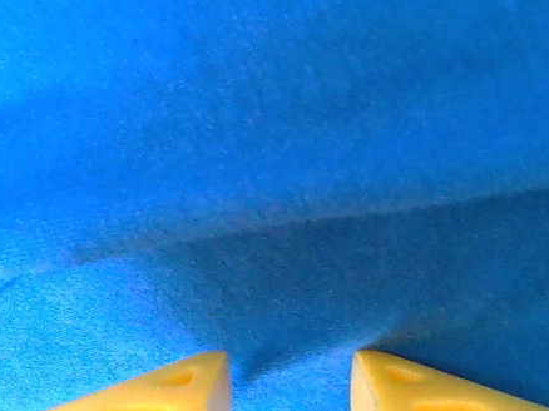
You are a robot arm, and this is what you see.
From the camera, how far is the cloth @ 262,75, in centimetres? Around 7.3 cm.
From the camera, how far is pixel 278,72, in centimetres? Around 7.2 cm.
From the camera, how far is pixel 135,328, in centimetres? Around 10.1 cm.
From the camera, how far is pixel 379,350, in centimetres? Around 9.0 cm.
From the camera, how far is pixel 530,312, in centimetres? Around 8.0 cm.
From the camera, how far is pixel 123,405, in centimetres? Around 7.2 cm.
